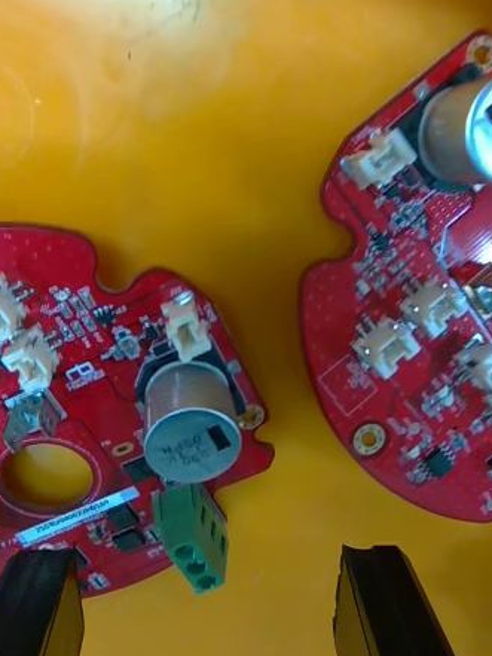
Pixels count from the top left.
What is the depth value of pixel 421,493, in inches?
Its depth is about 4.5in.
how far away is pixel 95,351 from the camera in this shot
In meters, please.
About 0.104m from the camera.
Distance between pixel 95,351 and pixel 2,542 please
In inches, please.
Somewhere around 2.0in.
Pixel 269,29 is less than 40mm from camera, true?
no
